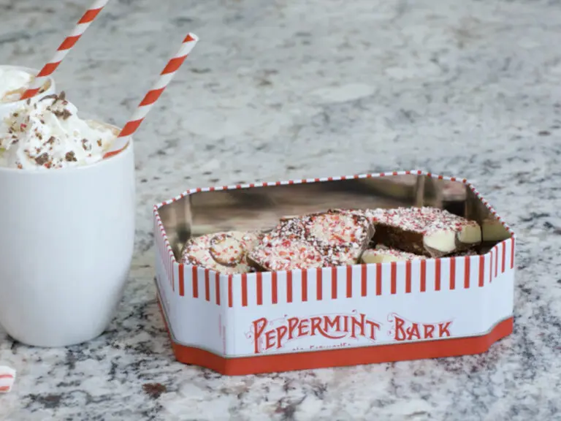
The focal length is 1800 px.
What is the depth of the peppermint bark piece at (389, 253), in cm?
96.1
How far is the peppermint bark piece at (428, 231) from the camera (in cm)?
97.9
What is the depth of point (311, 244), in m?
0.970
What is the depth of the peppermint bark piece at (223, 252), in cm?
98.4
